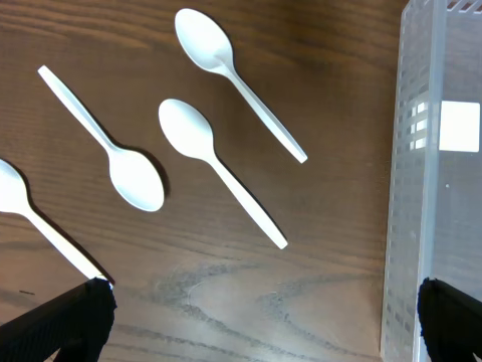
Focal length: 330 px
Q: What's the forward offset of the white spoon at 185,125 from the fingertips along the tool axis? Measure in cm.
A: Looks like 21.2 centimetres.
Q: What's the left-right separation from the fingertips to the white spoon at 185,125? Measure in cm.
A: Around 6.9 centimetres to the left.
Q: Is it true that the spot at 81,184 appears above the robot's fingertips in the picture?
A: Yes.
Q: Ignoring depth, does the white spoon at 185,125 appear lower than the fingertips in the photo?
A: No.
